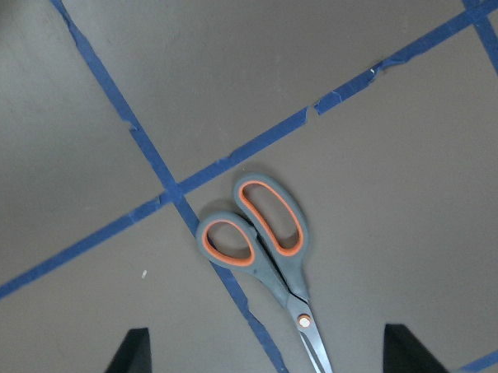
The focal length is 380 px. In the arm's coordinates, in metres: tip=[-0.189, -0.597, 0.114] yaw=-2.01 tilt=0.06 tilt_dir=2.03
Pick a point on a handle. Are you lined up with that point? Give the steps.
Handle: at (288, 258)
Going straight down, the gripper lands at: (258, 253)
Gap right in the image ≈ 0.021 m
Gap up in the image ≈ -0.003 m
Image right, in the arm's axes = (cos(yaw), sin(yaw)) = (cos(-2.01), sin(-2.01)) = (-0.425, -0.905)
Image up, in the arm's axes = (-sin(yaw), cos(yaw)) = (0.905, -0.425)
Move = gap right · image right + gap up · image up = 0.021 · (-0.425, -0.905) + (-0.003) · (0.905, -0.425) = (-0.012, -0.018) m
New position = tip + move = (-0.189, -0.597) + (-0.012, -0.018) = (-0.201, -0.615) m
Distance to move = √((-0.012)² + (-0.018)²) = 0.022 m
Lined up (within 0.02 m)? 0.022 ≥ 0.02, so no
